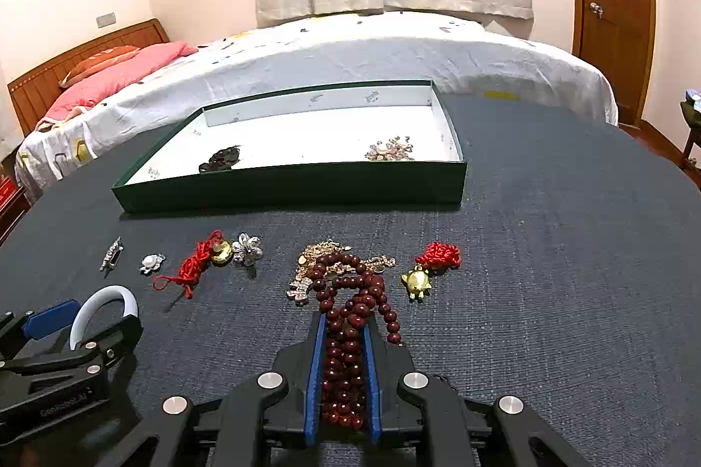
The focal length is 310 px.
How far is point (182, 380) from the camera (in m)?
0.140
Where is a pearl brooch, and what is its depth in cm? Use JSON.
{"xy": [390, 148], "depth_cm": 24.8}
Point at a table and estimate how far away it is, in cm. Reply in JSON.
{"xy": [570, 298], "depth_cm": 14.4}
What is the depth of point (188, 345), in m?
0.156
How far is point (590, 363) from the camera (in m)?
0.114
